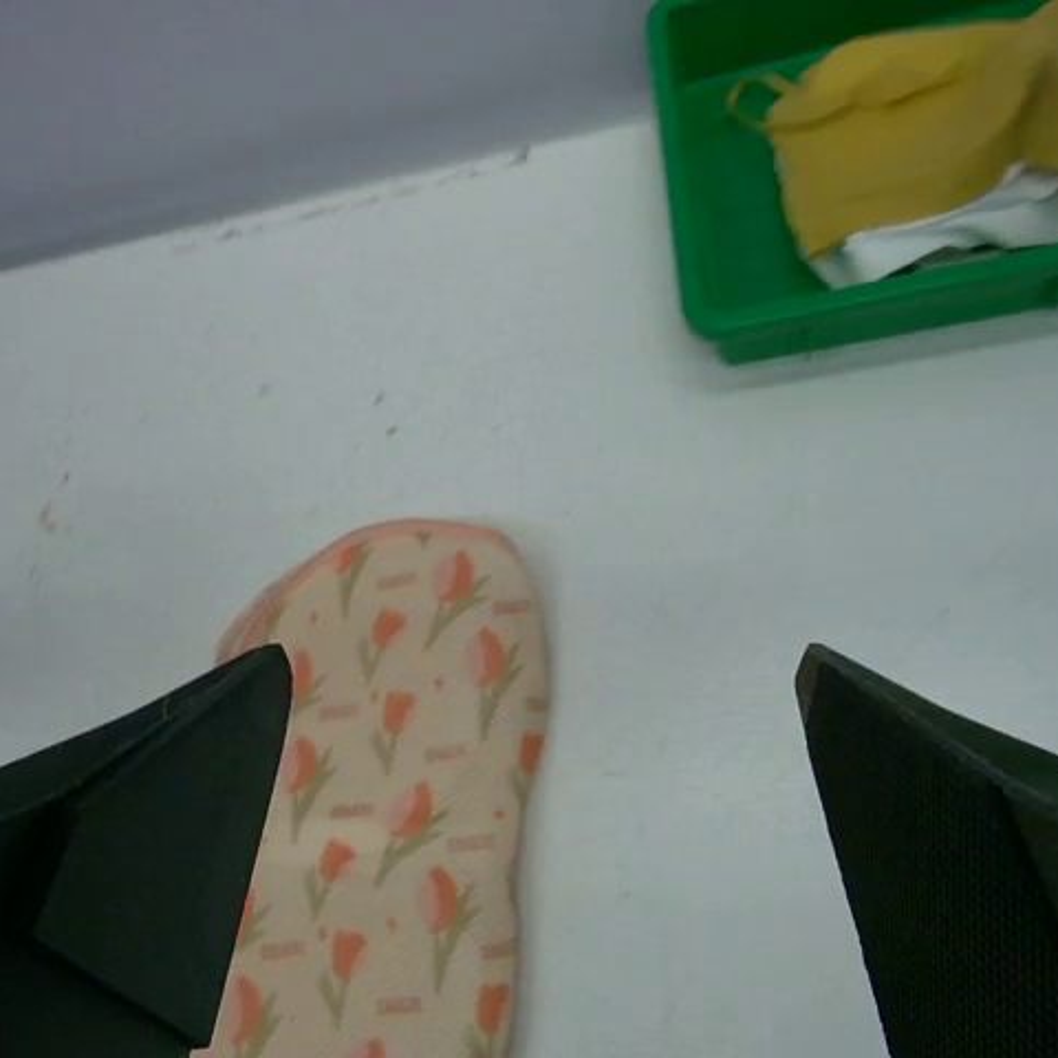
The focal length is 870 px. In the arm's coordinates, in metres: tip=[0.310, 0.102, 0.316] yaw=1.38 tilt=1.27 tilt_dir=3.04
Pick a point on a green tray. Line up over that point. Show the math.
Green tray: at (719, 263)
Going straight down, the gripper lands at: (724, 803)
Gap right in the image ~ 0.022 m
Gap up in the image ~ 0.308 m
Image right, in the arm's axes = (cos(yaw), sin(yaw)) = (cos(1.38), sin(1.38)) = (0.190, 0.982)
Image up, in the arm's axes = (-sin(yaw), cos(yaw)) = (-0.982, 0.190)
Move = gap right * image right + gap up * image up = 0.022 * (0.190, 0.982) + 0.308 * (-0.982, 0.190) = (-0.298, 0.080) m
New position = tip + move = (0.310, 0.102) + (-0.298, 0.080) = (0.012, 0.182) m
Length of the move = sqrt((-0.298)**2 + 0.080**2) = 0.309 m
Lined up to begin with (within 0.02 m)? 0.309 >= 0.02, so no
